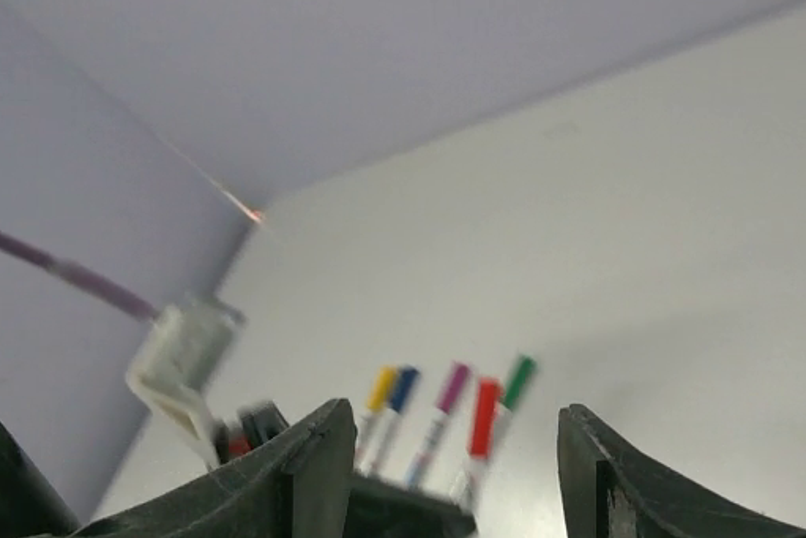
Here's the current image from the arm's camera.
Side offset from my fingertips to the purple-capped pen at (x=456, y=384) in centimetres?
left: 1.6
Side offset from my fingertips to the green cap at (x=526, y=365) in centimetres?
right: 3.6
The green cap at (x=526, y=365) — how far ahead of the fingertips along the approach axis in centimetres? Leave out the unit.
19.9
